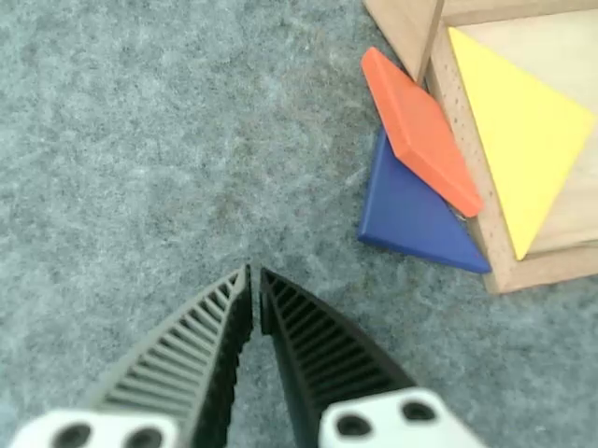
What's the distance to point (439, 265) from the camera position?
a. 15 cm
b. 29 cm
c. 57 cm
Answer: a.
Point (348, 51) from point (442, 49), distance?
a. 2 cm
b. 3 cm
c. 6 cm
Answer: b.
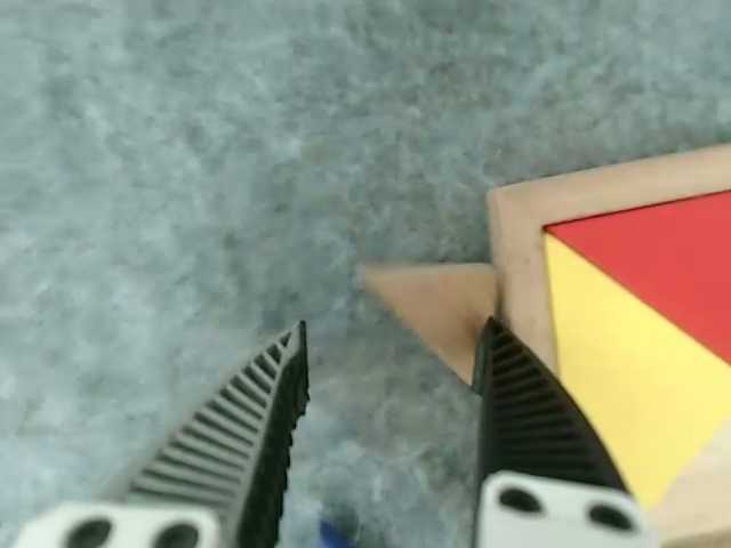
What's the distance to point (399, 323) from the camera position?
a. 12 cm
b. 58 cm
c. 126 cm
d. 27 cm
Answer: a.
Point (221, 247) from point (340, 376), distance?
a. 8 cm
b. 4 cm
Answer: b.
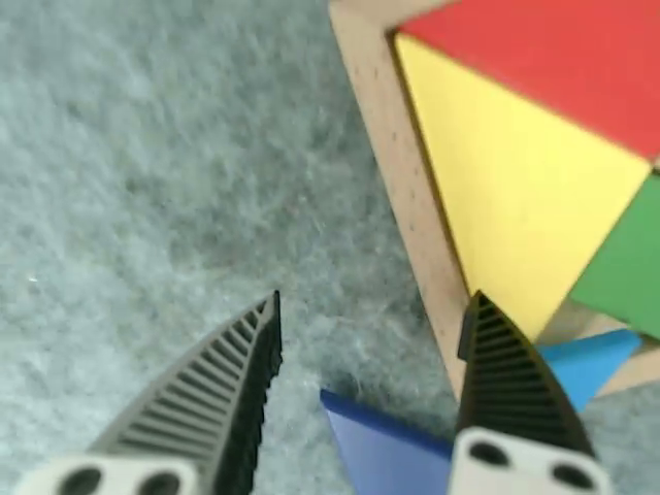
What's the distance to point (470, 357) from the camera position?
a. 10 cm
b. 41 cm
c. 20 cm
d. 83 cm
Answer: a.
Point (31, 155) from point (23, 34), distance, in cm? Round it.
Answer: 3 cm
